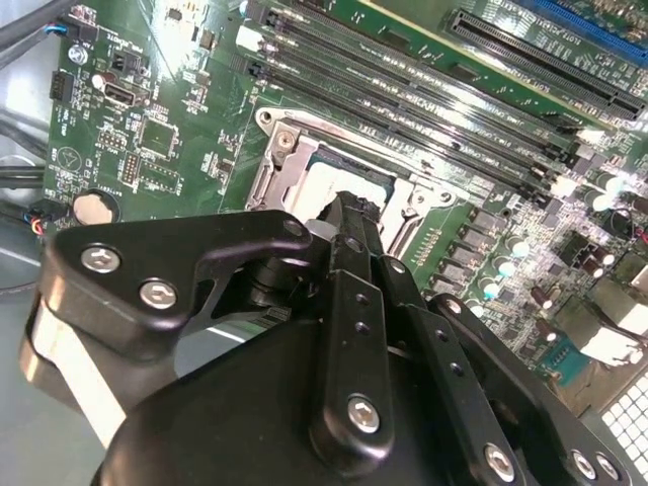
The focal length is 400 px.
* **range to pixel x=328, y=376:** 6.7 centimetres.
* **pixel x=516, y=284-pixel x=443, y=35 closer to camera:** Pixel x=443, y=35.
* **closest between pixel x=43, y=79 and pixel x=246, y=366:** Pixel x=246, y=366.
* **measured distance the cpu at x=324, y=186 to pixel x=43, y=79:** 15.0 centimetres.
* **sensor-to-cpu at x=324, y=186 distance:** 19.0 centimetres.
